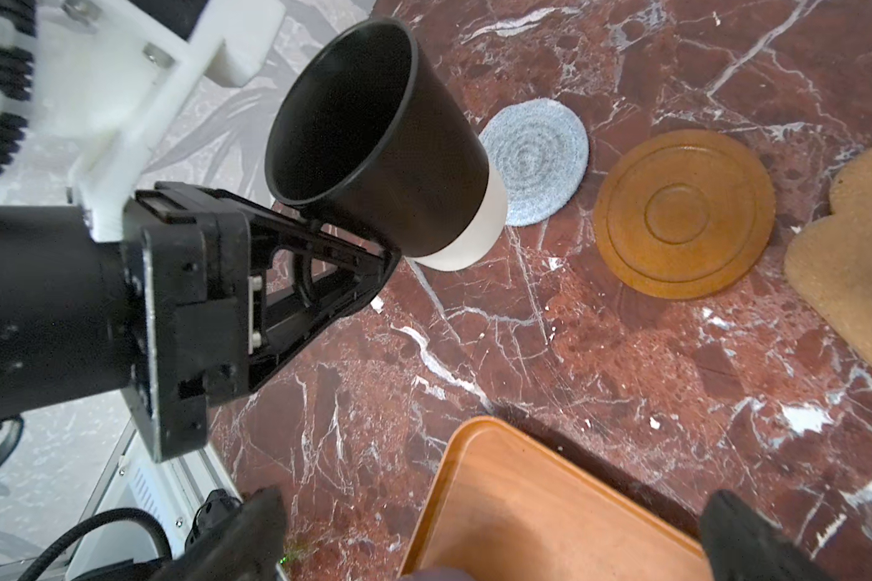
Operator: Left or right of the gripper: the grey coaster @ (541,162)? Answer in JSON.
Robot: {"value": "right"}
Operator: How do I reposition the tool tip sideways and up or down so it's aimed at the black cup @ (383,150) in metres? Answer in JSON. Use signs: + is left and up.
Robot: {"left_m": 0.036, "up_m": 0.053}
Operator: fingertips to the black cup @ (383,150), forward component along the tool axis only in metres? Answer in JSON.
Robot: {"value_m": 0.097}
Operator: what is distance of the grey coaster @ (541,162) to the camera
Measure in metres. Answer in JSON.
Robot: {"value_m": 0.343}
